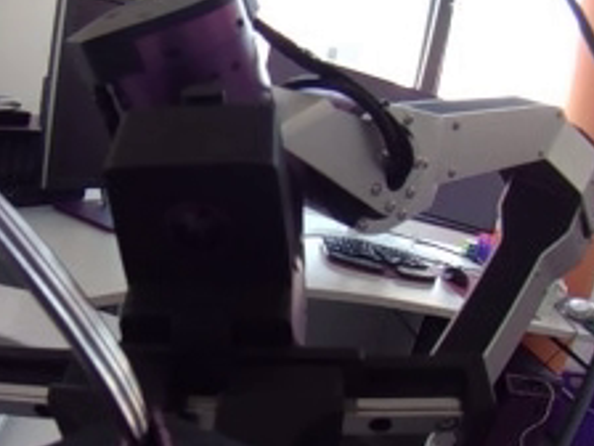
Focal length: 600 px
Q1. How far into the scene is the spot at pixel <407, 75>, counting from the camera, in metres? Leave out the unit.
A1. 2.516

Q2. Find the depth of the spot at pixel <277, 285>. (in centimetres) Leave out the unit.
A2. 16.2

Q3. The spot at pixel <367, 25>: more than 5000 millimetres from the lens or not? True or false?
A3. False.

